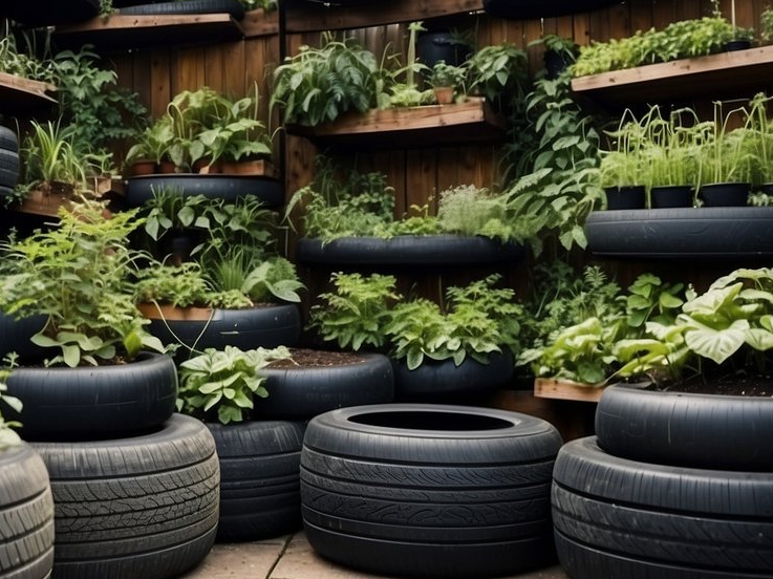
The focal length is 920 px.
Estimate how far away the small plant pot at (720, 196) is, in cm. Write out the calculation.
Endpoints: (697, 195), (749, 194)
Real size: about 19.2 cm
Apparent size = sqrt((749 - 697)^2 + (195 - 194)^2) = 52 px
Distance = focal length * real size / apparent size = 920 * 19.2 / 52 = 339.7 cm
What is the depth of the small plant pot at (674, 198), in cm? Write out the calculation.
Endpoints: (649, 197), (693, 196)
Real size: about 16.7 cm
Apparent size = sqrt((693 - 649)^2 + (197 - 196)^2) = 44 px
Distance = focal length * real size / apparent size = 920 * 16.7 / 44 = 349.2 cm
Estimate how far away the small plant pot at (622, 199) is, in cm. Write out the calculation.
Endpoints: (604, 198), (646, 197)
Real size: about 16.5 cm
Apparent size = sqrt((646 - 604)^2 + (198 - 197)^2) = 42 px
Distance = focal length * real size / apparent size = 920 * 16.5 / 42 = 361.4 cm
